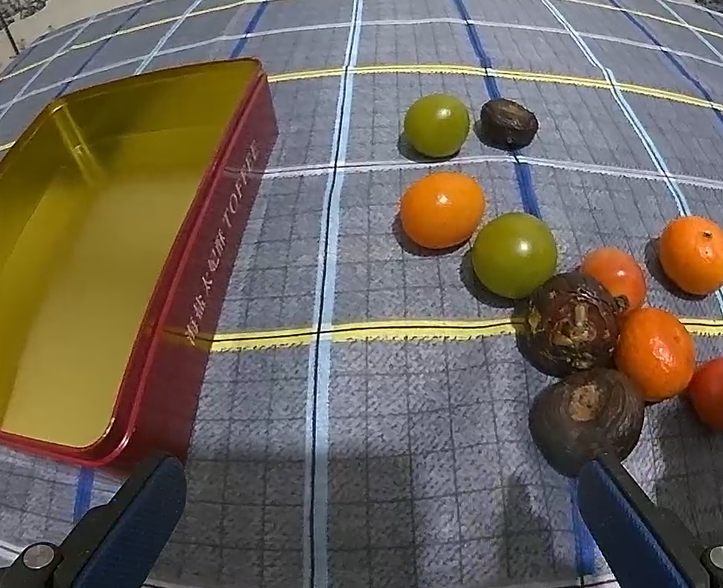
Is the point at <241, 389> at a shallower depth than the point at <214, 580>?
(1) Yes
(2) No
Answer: 2
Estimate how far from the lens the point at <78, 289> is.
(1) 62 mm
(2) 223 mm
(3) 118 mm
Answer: 2
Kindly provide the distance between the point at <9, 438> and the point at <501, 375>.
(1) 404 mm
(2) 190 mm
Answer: 2
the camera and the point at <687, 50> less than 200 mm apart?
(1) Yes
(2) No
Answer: 2
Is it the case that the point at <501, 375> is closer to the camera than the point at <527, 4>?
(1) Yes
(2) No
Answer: 1
